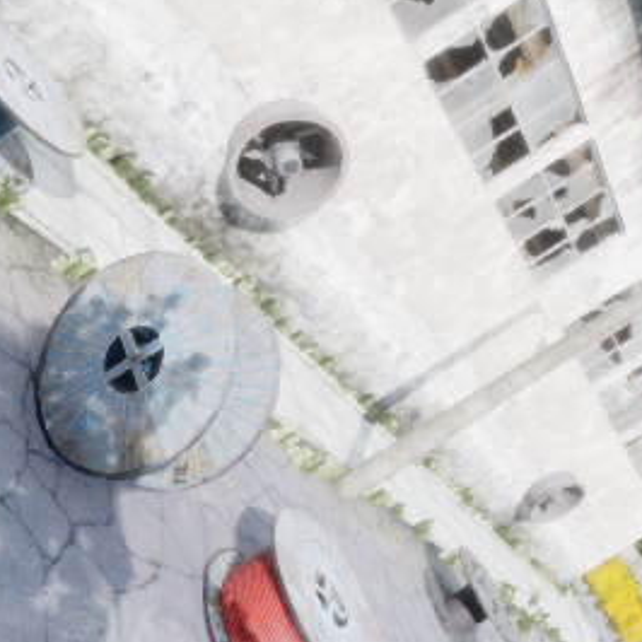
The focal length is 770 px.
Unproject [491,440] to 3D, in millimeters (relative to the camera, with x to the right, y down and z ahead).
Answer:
(5279, 3562, 23488)

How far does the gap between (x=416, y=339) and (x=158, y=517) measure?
11.6 meters

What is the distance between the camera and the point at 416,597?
14610 mm

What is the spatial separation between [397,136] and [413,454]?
598cm

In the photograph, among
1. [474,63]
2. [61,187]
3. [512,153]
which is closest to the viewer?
[61,187]

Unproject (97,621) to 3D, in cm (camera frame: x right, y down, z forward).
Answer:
(-173, 236, 659)

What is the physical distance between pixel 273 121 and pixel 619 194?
9.21 m

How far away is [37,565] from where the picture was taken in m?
6.34

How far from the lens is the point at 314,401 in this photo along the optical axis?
16147mm

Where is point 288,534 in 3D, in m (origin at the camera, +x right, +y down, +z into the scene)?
(-0.30, 2.23, 8.51)

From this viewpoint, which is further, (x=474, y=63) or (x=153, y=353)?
(x=474, y=63)

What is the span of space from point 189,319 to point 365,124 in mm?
8249

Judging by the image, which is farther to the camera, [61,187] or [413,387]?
[413,387]

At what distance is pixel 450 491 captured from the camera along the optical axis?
76.6 feet

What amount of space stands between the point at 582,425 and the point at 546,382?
350 cm

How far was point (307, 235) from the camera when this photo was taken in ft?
51.5

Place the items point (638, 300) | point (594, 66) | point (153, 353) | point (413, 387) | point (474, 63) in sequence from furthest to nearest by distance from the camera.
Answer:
point (474, 63) → point (413, 387) → point (594, 66) → point (638, 300) → point (153, 353)

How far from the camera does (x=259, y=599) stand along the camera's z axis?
26.4 feet

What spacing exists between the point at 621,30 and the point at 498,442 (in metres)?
13.3

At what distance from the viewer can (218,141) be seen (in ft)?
44.6

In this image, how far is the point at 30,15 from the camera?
11.3 m

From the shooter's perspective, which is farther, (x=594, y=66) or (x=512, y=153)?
(x=512, y=153)

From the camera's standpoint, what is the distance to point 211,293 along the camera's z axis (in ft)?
23.3
